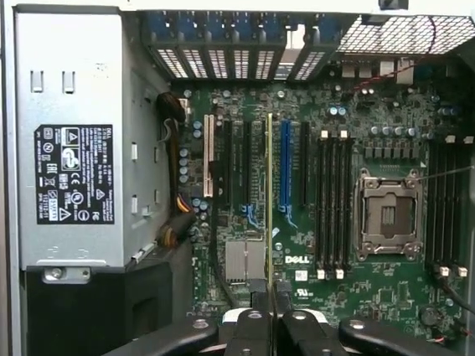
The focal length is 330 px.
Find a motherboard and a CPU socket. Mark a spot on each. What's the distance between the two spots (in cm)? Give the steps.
Motherboard: pixel (370, 161), depth ≈ 36.2 cm
CPU socket: pixel (389, 208), depth ≈ 36.1 cm
Offset across the image ≈ 5.5 cm
Depth offset = 36.2 - 36.1 = 0.1 cm
Straight-line distance = sqrt(offset across the image^2 + depth offset^2) = sqrt(5.5^2 + 0.1^2) = 5.5 cm
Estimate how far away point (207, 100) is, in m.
0.354
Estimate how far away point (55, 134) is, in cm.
20.9
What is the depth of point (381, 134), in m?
0.357
